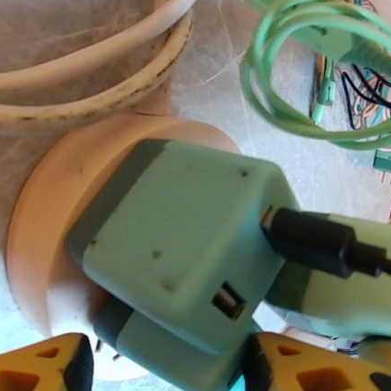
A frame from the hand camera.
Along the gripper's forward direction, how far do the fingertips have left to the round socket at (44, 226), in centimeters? 2.2
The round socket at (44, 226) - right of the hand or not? No
